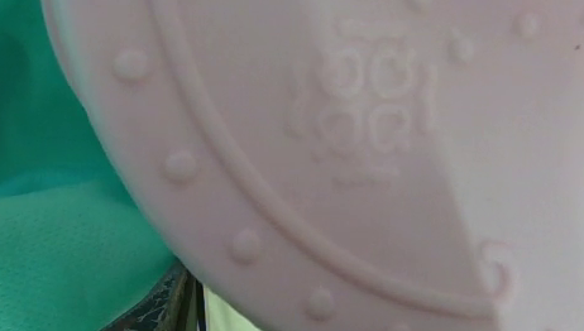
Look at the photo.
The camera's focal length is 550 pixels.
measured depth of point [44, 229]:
12.2 cm
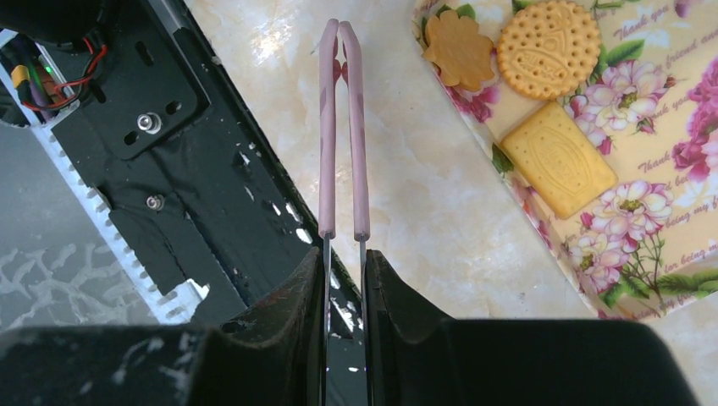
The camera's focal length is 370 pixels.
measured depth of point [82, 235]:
24.8 cm
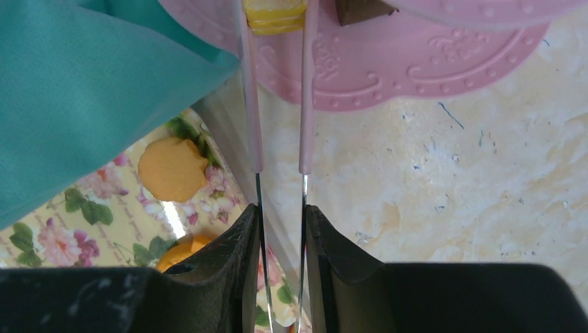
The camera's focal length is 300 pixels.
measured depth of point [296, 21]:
13.4 cm
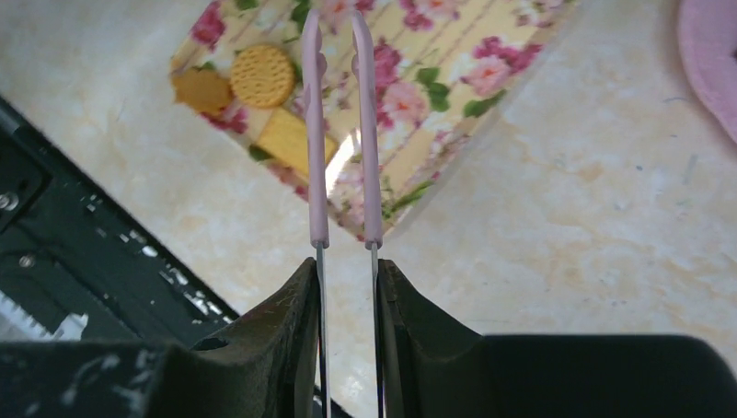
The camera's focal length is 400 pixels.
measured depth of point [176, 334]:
32.5 cm
